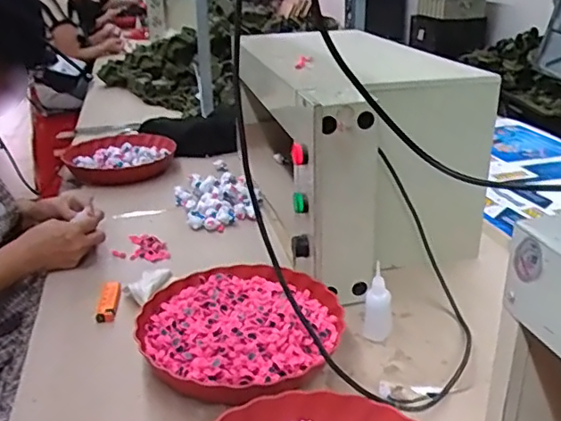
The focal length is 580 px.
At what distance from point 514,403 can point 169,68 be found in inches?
76.09

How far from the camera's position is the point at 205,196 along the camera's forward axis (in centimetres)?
115.5

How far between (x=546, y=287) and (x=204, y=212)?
79.7 centimetres

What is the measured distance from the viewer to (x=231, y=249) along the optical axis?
1071 mm

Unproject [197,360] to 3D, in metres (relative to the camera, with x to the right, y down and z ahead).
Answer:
(-0.090, 0.164, 0.630)

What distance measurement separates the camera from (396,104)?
2.386 feet

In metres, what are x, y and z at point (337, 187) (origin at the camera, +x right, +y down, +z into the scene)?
(0.072, -0.029, 0.730)

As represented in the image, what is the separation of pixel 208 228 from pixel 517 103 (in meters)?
1.449

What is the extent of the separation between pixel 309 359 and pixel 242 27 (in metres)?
1.784

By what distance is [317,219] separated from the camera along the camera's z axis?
75.0 cm

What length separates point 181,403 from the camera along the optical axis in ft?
2.087

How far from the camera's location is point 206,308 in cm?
69.5

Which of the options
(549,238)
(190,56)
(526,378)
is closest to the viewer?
(549,238)

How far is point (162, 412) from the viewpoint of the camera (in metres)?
0.615

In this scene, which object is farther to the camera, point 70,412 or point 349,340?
point 349,340

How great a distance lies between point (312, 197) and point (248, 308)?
0.166 metres

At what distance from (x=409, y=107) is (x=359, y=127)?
86 mm

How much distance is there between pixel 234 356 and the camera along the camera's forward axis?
61.8cm

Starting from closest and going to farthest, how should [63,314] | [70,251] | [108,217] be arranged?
[63,314] < [70,251] < [108,217]

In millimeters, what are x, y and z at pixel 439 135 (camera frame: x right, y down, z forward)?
(213, -101, 775)

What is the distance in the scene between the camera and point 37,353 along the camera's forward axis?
72.9 centimetres

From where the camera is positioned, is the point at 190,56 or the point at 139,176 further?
the point at 190,56

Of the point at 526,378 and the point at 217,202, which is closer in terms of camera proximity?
the point at 526,378
